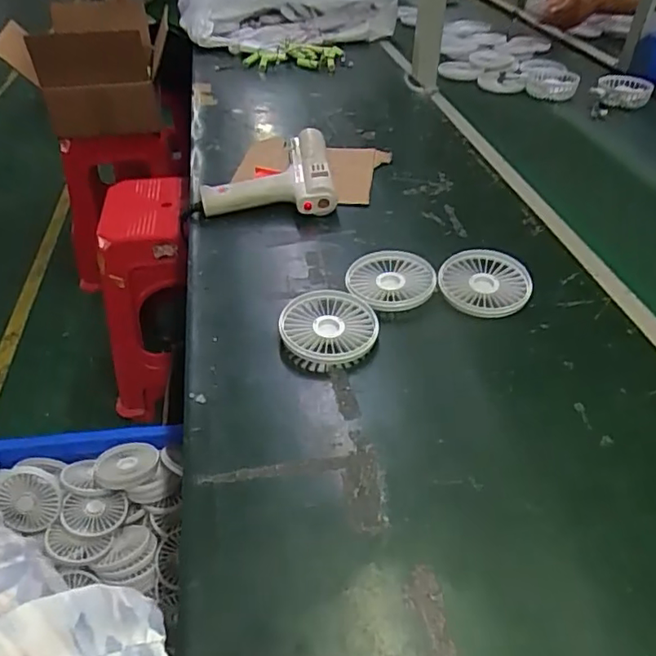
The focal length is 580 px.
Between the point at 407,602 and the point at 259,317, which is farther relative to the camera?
the point at 259,317

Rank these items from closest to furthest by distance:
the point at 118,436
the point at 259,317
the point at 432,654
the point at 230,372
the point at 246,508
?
1. the point at 432,654
2. the point at 246,508
3. the point at 230,372
4. the point at 259,317
5. the point at 118,436

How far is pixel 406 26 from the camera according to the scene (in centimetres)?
140.8

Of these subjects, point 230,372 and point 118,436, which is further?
point 118,436

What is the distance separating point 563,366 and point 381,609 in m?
0.27

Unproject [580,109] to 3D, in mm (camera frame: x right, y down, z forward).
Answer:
(442, -382, 1007)

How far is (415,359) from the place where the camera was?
1.700 feet

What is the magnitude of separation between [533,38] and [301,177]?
0.83 metres

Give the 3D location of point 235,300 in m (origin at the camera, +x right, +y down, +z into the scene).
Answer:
(-0.093, -0.028, 0.581)

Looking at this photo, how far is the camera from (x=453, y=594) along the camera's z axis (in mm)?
351

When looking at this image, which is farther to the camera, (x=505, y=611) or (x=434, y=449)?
(x=434, y=449)

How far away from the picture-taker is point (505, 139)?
1084 mm

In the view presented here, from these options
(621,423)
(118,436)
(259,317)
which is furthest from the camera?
(118,436)

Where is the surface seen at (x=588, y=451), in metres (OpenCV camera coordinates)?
(0.194, 0.092, 0.429)

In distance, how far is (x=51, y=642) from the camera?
268 millimetres

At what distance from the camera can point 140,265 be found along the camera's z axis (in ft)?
3.80

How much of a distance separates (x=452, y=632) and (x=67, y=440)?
2.293 ft

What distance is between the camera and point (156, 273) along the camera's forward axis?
116.0 cm

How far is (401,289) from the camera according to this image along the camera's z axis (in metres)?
0.57

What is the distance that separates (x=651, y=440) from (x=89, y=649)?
1.312ft

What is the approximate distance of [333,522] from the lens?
39.0 cm

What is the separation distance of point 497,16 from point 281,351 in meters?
1.26

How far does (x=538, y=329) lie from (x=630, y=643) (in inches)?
10.95
